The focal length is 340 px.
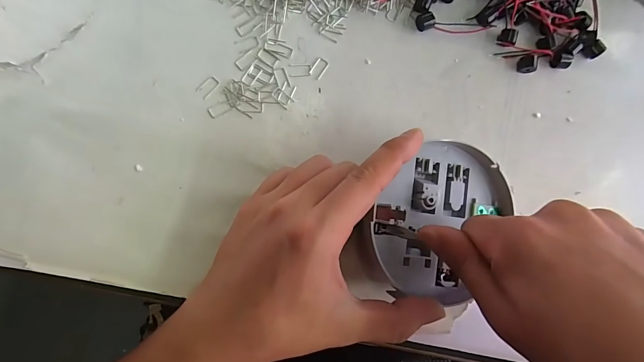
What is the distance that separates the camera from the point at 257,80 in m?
0.240

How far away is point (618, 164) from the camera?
0.253m

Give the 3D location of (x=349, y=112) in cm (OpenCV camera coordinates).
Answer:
(2.0, -4.9, 24.3)

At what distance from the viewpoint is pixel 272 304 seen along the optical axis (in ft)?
0.564

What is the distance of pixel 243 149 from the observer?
9.37 inches

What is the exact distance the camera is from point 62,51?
230mm

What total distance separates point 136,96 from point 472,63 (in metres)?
0.243

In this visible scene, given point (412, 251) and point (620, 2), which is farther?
point (620, 2)

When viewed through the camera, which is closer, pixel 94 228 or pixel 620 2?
pixel 94 228

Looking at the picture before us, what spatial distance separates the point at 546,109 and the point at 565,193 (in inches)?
2.52

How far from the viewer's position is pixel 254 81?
0.239m

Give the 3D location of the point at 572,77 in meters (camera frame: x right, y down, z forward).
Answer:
(0.190, -0.078, 0.256)

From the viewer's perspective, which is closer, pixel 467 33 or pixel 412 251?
pixel 412 251

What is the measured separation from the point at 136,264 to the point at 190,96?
119 millimetres

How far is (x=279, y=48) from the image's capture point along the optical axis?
0.242 m

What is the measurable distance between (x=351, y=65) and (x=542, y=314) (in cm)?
18.8

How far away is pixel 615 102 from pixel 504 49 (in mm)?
98

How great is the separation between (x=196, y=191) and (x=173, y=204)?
0.056ft

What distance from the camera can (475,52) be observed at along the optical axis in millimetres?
253

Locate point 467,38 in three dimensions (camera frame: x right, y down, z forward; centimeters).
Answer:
(10.9, -10.7, 25.4)

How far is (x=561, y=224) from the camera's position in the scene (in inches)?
5.96
